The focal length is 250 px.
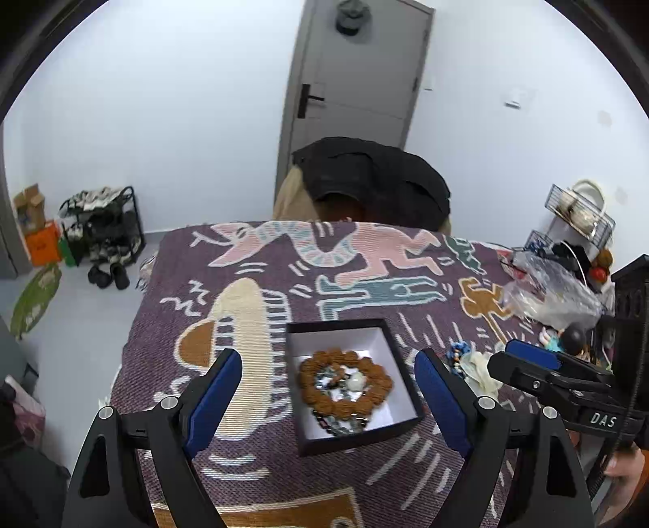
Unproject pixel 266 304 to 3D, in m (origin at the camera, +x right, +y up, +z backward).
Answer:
(-0.081, -0.029, -0.326)

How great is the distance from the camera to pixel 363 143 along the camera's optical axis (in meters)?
0.65

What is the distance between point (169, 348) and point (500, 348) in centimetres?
47.2

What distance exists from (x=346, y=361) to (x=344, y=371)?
1.8cm

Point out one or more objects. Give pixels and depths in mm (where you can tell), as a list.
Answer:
- table (406, 317): 349 mm
- brown bead bracelet (345, 382)

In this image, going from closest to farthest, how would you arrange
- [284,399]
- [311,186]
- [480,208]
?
[284,399]
[311,186]
[480,208]

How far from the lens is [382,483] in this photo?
171 mm

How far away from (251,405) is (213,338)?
0.09m

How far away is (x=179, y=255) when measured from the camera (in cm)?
35.9

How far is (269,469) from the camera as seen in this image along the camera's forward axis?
17.0 centimetres

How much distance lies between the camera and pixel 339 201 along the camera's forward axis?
0.63 m

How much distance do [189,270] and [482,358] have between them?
44.0 centimetres

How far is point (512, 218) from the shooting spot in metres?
0.86

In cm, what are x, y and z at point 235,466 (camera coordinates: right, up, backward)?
(-8.0, -16.2, -16.6)

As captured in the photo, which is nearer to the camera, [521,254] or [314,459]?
[314,459]

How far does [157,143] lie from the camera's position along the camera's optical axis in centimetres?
112.5

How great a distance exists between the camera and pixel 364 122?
1.42 m

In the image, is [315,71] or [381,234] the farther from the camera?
[315,71]
